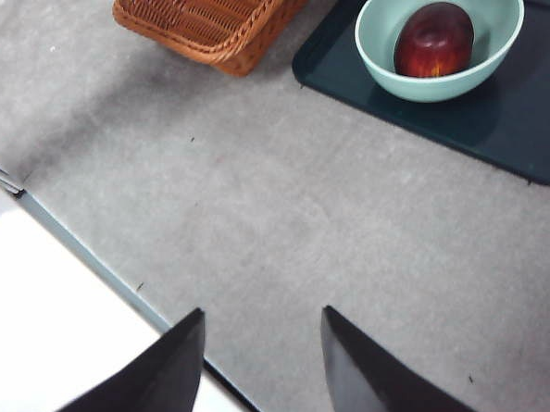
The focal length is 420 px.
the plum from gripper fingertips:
11.1 inches
